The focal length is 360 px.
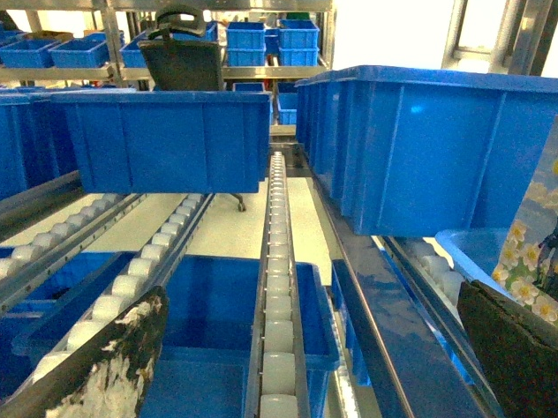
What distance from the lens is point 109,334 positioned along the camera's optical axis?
0.076 meters

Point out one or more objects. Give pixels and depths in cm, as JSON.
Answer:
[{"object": "conveyor", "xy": [275, 288], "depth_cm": 33.9}]

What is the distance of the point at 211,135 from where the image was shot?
0.596 meters

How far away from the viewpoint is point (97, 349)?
0.237 feet

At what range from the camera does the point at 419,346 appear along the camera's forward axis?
0.214m

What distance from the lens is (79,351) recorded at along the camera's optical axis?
0.238 feet

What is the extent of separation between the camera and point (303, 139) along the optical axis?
870 millimetres

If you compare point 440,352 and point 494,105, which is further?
point 494,105

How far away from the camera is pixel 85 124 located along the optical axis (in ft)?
1.925

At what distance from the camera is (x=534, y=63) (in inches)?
30.76

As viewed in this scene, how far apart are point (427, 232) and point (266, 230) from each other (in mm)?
210

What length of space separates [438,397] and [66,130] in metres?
0.727

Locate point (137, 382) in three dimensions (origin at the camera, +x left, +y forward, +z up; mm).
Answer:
(33, 82, -40)

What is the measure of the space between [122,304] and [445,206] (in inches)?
13.07

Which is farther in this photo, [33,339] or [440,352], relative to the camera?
[33,339]

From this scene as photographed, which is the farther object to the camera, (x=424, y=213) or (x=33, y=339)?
(x=33, y=339)

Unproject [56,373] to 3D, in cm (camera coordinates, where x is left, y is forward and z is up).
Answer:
(4.2, 6.7, -3.1)

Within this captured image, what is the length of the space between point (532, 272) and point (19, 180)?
2.214 ft
